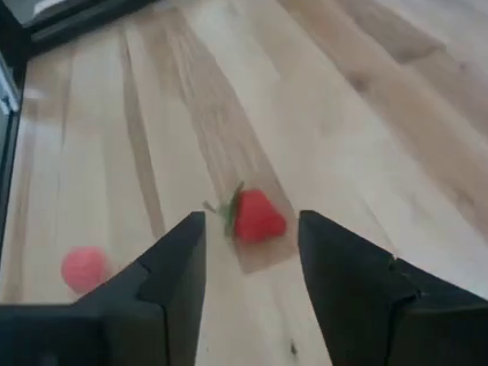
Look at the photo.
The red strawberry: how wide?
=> I'd estimate 3.1 cm.
